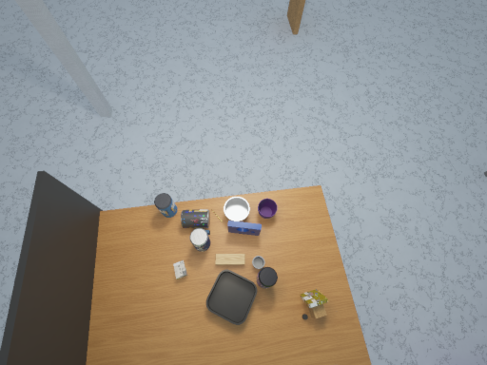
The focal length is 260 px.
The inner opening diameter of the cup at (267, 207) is 75 mm.
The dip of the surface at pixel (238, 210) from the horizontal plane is 0°.
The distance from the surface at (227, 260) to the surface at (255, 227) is 171 mm.
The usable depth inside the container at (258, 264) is 26 mm.
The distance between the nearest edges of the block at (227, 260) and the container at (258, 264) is 28 mm.
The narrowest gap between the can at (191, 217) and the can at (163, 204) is 31 mm.
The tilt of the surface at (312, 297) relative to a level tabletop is 68°.
